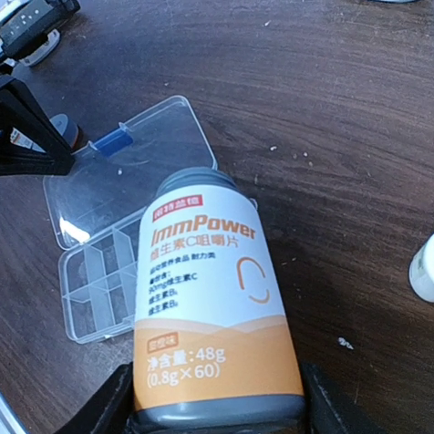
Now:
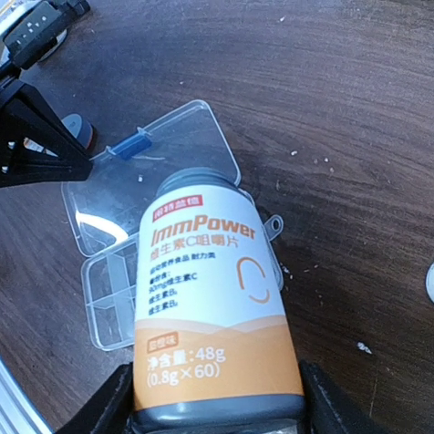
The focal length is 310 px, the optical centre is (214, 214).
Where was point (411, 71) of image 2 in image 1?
[392, 70]
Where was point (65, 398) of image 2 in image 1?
[39, 397]
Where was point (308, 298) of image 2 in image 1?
[286, 292]
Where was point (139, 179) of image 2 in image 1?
[119, 172]
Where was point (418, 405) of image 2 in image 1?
[405, 404]
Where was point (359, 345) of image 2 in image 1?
[340, 340]
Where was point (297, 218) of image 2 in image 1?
[275, 211]
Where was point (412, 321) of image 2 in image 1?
[396, 315]
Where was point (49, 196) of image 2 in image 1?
[32, 194]
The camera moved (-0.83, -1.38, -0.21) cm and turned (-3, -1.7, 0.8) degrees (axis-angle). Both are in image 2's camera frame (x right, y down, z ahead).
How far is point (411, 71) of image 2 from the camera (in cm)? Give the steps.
Match in image 1: (392, 70)
Lens distortion: too large to triangulate
Estimated depth ≈ 17.8 cm
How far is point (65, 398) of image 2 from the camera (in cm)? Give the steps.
Match in image 1: (39, 397)
Lens distortion: too large to triangulate
Estimated depth ≈ 19.1 cm
